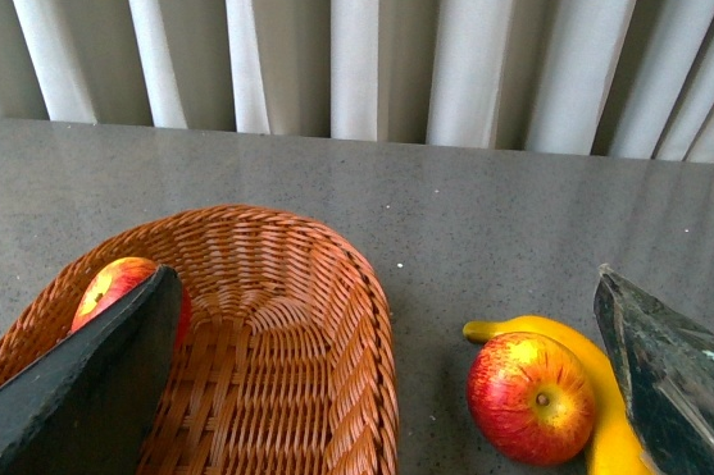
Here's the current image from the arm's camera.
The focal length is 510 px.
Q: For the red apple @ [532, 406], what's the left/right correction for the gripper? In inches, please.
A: 4.1 inches right
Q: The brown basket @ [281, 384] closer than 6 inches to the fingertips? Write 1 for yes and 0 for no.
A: 0
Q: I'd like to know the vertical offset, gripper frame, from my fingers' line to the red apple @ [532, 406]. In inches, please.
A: 7.5 inches down
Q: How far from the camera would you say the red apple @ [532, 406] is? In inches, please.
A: approximately 11.5 inches
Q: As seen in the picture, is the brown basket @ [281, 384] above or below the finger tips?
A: below
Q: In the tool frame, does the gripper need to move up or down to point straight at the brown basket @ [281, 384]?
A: down
